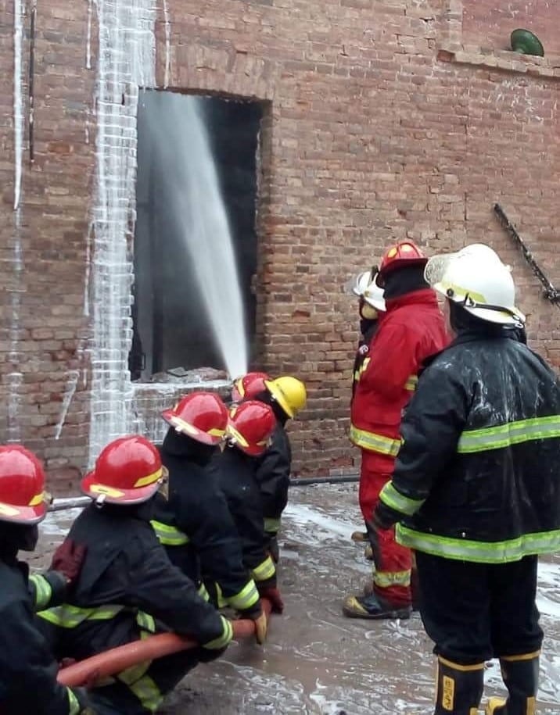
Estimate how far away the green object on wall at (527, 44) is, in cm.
874.2
